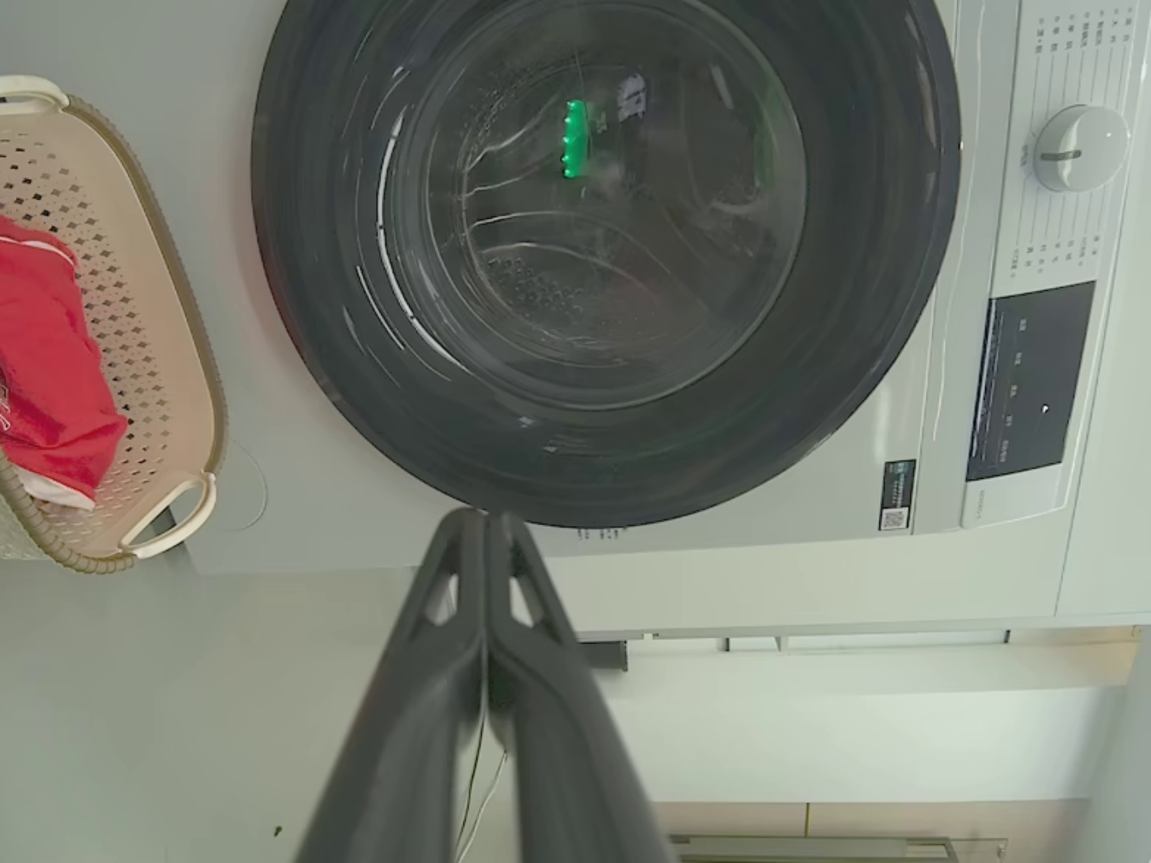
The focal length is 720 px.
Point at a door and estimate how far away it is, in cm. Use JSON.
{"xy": [604, 212], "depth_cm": 50.7}
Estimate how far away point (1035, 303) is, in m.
0.502
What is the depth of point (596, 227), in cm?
51.2
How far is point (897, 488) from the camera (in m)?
0.567
